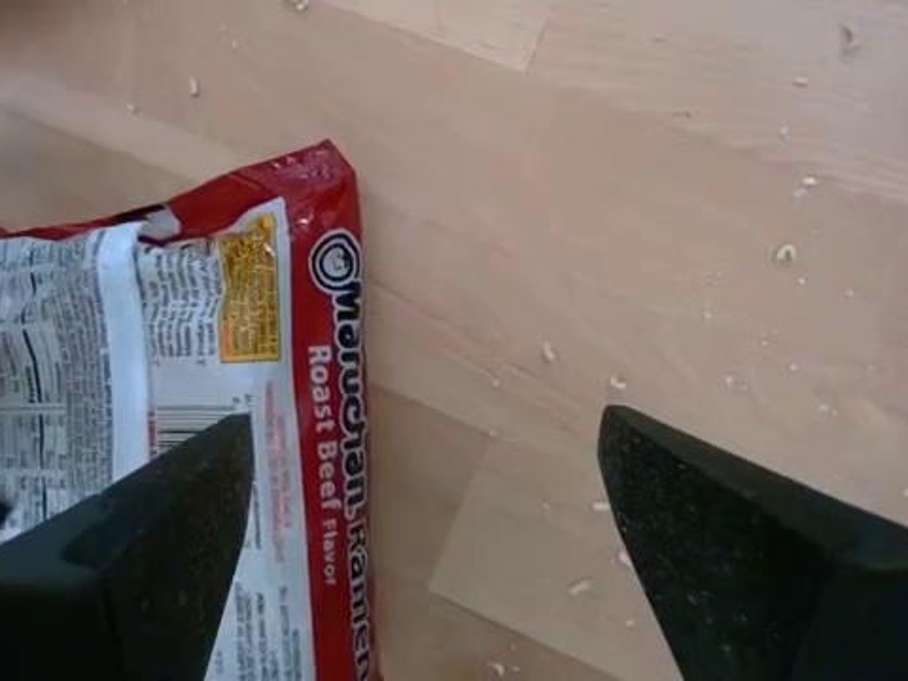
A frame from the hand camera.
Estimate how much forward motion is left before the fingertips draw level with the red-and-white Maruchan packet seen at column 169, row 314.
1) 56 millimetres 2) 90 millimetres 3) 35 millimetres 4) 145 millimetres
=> 1)
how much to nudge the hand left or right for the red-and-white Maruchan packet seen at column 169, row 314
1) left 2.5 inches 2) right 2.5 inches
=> 1)
